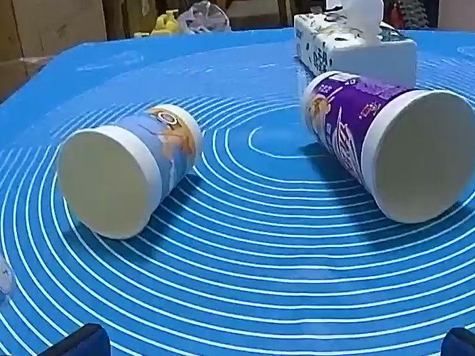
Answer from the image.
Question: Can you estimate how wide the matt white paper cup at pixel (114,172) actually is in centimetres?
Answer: ~6.1 cm

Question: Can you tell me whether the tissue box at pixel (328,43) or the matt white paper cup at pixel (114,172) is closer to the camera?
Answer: The matt white paper cup

